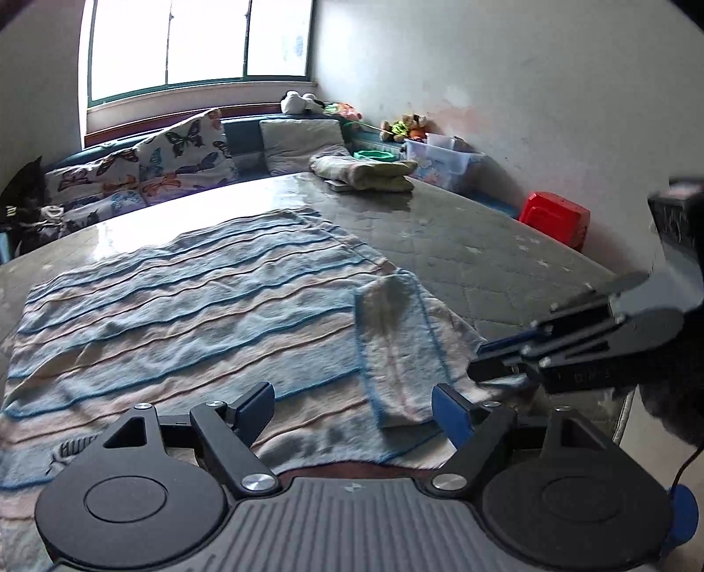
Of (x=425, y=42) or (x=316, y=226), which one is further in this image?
(x=425, y=42)

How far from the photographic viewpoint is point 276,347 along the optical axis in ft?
0.774

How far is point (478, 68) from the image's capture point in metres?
1.446

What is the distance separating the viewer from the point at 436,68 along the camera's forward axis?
164.7cm

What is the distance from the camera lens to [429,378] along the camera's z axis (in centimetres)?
22.1

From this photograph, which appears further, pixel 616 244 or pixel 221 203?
pixel 616 244

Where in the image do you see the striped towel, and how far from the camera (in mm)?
(185, 308), 270 mm

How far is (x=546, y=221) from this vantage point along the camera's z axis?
50.29 inches

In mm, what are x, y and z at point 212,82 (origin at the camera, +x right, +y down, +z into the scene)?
(-1199, -1899, 2057)

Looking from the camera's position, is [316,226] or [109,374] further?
[316,226]

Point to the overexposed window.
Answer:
[198,42]

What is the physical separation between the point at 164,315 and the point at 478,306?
0.297m

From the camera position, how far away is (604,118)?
1048 mm

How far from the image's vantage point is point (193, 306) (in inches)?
10.78

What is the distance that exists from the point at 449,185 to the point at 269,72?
80.09 inches

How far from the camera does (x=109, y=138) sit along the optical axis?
1.471 m

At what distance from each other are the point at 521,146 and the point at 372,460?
187.7 centimetres

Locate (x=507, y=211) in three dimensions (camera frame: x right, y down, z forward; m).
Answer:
(0.817, -0.523, 1.572)

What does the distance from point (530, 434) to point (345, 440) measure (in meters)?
0.120
